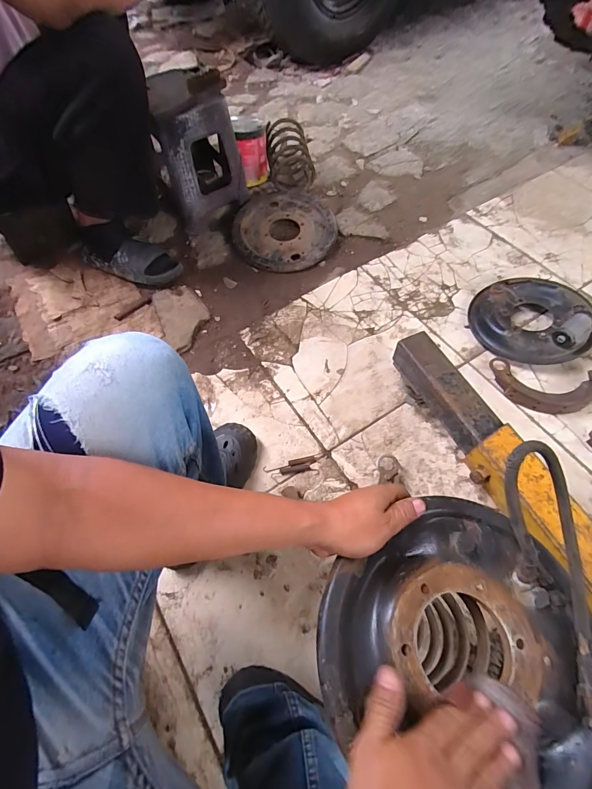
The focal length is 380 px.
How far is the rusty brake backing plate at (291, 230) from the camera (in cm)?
110.9
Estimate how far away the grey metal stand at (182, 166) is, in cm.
104.6
